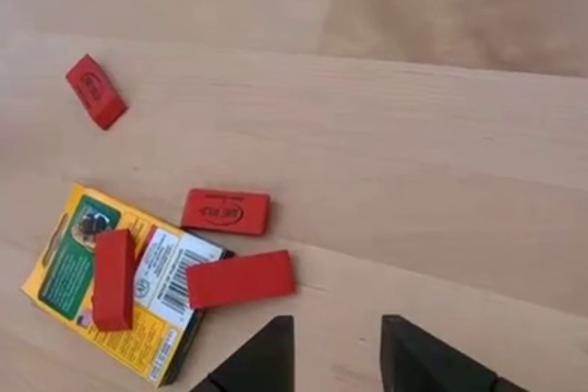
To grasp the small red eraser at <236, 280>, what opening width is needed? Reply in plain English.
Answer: My estimate is 21 millimetres.
